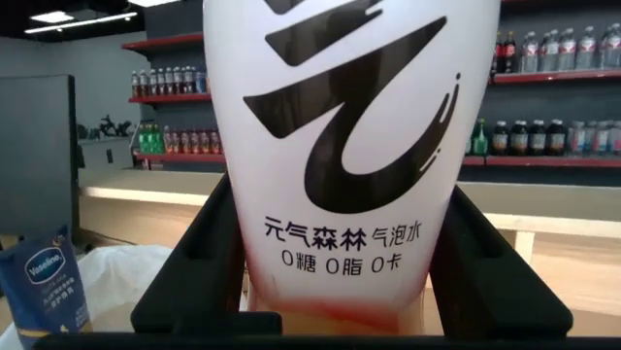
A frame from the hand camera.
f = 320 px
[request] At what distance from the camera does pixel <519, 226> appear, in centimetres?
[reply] 37.5 centimetres
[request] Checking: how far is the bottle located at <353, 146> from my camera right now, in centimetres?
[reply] 6.1 centimetres
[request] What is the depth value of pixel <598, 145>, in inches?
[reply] 60.8 inches
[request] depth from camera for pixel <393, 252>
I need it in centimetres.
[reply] 7.6 centimetres
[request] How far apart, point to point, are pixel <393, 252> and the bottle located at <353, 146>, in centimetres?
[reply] 3.0 centimetres
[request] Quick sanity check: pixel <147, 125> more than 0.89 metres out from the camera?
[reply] Yes
